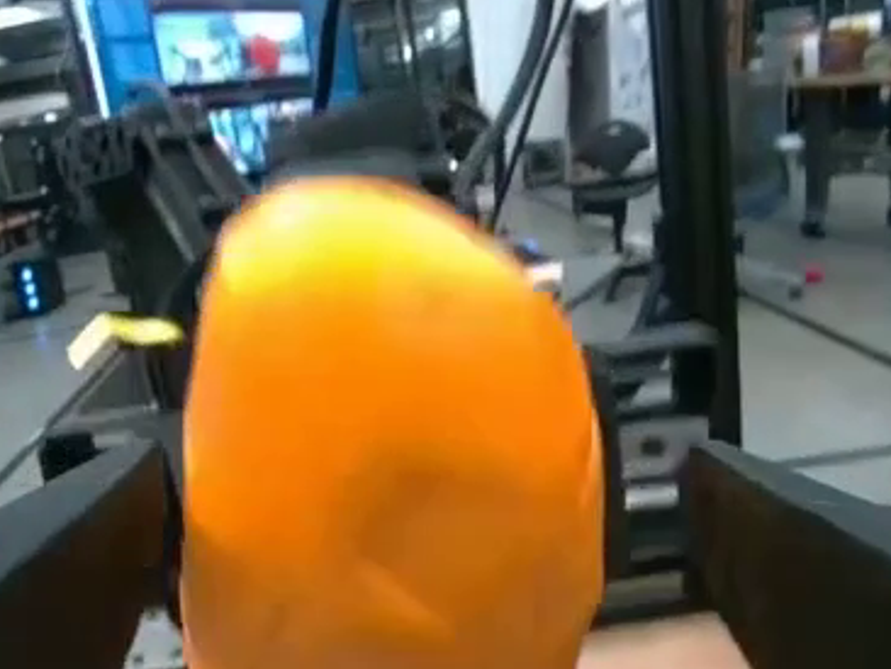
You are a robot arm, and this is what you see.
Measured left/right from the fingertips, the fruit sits 0.005 meters to the left.
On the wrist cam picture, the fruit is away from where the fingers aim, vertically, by 0.012 meters up.
